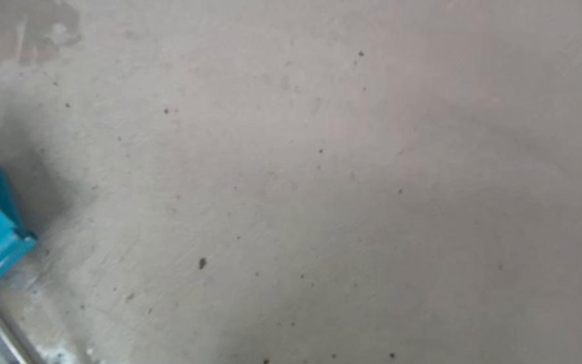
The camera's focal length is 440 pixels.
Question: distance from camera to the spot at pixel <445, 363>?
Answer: Maybe 0.116 meters.

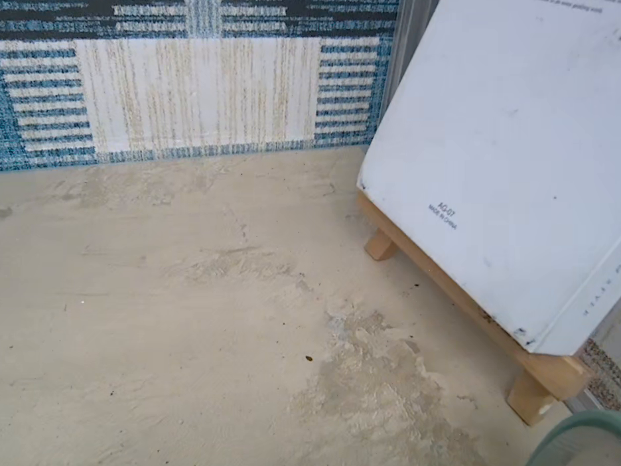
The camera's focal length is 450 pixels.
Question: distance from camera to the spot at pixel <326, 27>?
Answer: Maybe 0.509 meters.

